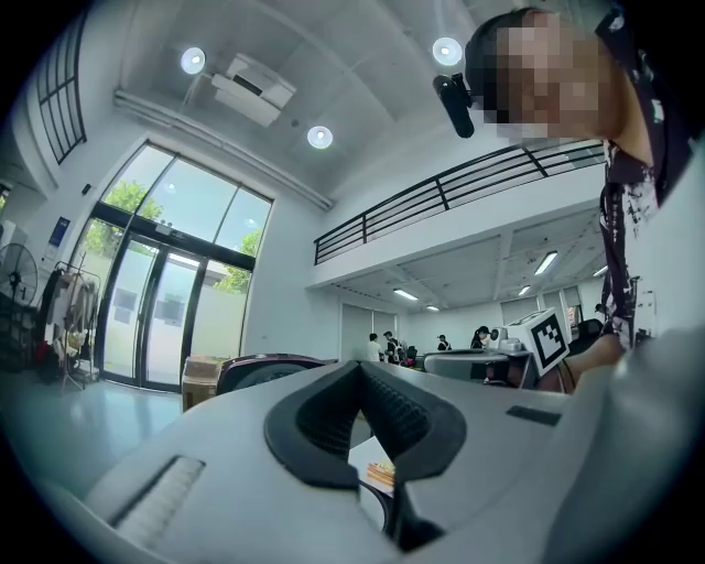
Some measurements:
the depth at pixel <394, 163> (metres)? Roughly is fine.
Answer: Pixel <394, 163> sits about 3.1 m away.
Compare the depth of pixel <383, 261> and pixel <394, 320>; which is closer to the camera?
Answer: Closer: pixel <383, 261>
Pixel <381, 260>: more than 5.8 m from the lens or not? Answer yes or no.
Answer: no
